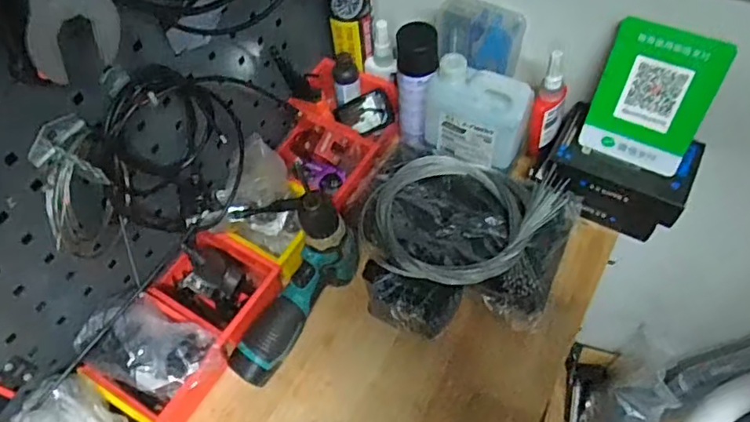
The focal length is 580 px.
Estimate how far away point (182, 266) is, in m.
0.661
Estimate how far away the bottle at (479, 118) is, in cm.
69.1
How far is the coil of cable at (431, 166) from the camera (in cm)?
69.5
